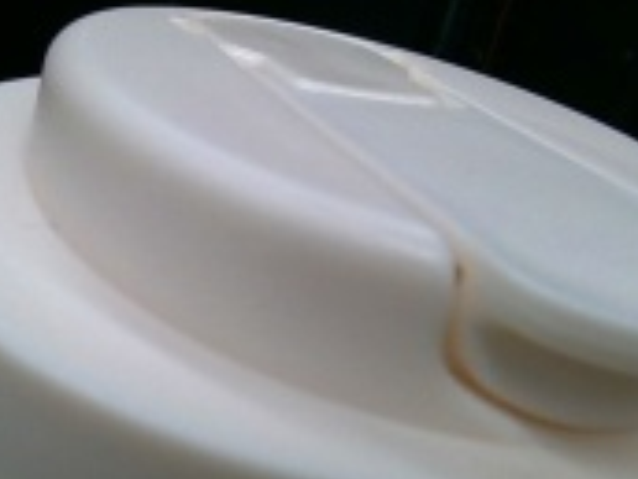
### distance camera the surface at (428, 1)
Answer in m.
I'd estimate 1.385 m.

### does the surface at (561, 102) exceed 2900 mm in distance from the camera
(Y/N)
N

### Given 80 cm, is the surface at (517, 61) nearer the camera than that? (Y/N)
N

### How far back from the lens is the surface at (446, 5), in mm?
The surface at (446, 5) sits about 1451 mm away.

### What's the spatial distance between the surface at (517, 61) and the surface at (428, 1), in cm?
I'd say 23.3 cm.

